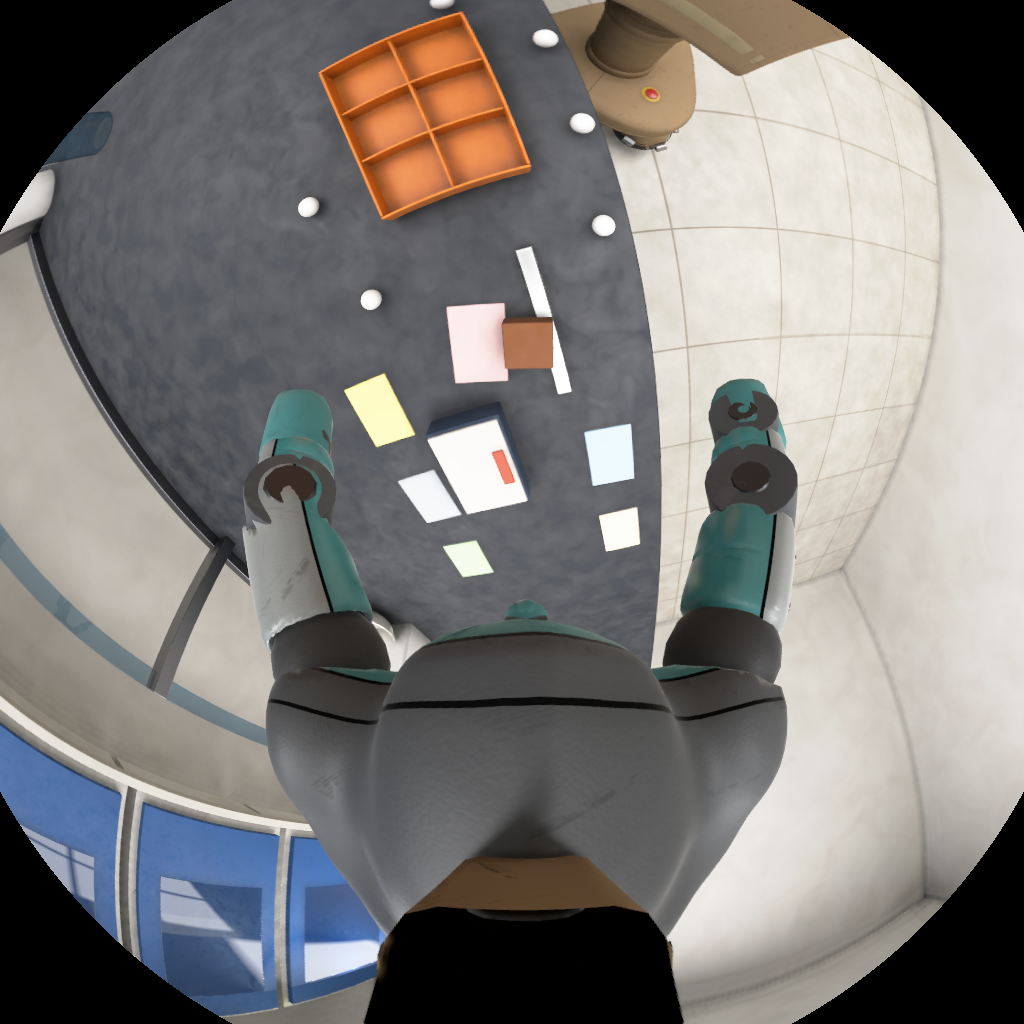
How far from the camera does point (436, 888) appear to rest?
0.012 meters

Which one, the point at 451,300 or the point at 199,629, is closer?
the point at 451,300

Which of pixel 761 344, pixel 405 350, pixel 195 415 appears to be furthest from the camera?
pixel 761 344

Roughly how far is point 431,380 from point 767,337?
138.8 centimetres

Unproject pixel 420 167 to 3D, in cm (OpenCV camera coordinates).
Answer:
(-8.4, -31.8, 20.5)

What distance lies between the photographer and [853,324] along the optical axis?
0.867m

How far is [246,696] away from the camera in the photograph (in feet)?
5.024

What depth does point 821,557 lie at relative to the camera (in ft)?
6.652

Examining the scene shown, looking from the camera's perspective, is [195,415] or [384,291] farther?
[195,415]

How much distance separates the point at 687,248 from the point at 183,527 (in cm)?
273.0

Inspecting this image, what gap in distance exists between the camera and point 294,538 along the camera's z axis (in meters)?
0.061

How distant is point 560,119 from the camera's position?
17.2cm

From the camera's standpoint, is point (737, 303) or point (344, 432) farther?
point (737, 303)

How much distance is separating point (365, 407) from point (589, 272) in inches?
11.77

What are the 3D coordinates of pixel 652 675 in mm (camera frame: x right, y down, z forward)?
(16, 19, 35)

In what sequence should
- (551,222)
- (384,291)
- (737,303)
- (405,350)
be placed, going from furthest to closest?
(737,303), (405,350), (384,291), (551,222)

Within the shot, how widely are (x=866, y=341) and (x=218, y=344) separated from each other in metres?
2.213

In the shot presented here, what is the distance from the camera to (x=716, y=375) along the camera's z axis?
1165 mm

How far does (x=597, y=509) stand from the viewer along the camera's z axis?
1.691 ft

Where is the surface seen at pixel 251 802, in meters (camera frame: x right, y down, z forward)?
(-1.592, 1.776, 1.186)

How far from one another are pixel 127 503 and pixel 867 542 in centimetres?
489.0

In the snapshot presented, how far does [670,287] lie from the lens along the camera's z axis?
949 millimetres

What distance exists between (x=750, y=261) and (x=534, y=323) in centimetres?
121.2
